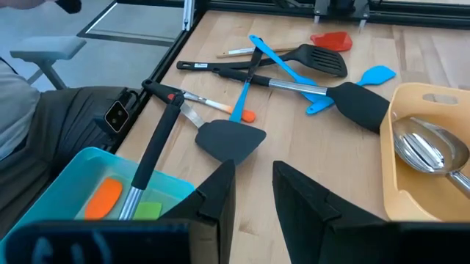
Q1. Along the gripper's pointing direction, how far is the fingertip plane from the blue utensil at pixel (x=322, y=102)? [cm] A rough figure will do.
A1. 32 cm.

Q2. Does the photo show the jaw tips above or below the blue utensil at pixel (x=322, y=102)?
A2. Below.

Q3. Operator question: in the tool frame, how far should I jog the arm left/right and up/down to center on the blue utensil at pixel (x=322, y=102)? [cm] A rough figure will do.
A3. Right 15 cm and down 5 cm.

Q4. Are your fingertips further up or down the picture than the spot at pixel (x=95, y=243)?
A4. Up.

